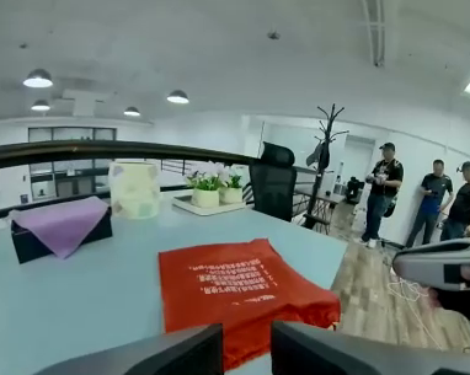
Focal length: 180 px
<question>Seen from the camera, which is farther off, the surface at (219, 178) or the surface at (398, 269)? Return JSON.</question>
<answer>{"result": "surface at (219, 178)"}</answer>
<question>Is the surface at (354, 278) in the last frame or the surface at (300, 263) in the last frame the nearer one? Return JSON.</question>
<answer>{"result": "surface at (300, 263) in the last frame"}</answer>
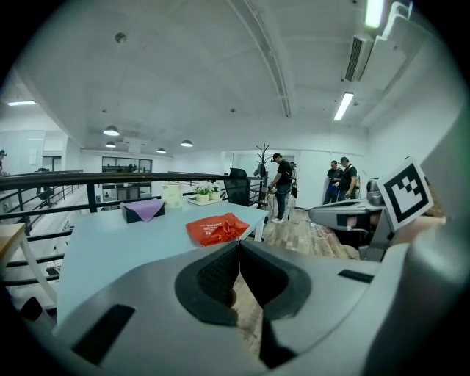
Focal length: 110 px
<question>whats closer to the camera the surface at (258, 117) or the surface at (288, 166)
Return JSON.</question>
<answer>{"result": "surface at (288, 166)"}</answer>
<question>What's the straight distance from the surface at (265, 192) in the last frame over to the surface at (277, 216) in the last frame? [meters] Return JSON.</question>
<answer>{"result_m": 0.75}</answer>
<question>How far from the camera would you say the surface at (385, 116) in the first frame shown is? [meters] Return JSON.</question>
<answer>{"result_m": 2.87}</answer>
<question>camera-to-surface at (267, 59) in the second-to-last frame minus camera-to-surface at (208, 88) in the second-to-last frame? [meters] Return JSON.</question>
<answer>{"result_m": -0.85}</answer>
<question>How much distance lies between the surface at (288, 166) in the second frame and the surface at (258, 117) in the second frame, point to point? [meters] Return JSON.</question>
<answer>{"result_m": 2.80}</answer>
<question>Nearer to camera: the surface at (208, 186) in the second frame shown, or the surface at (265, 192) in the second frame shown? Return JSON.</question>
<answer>{"result": "surface at (208, 186) in the second frame shown"}</answer>
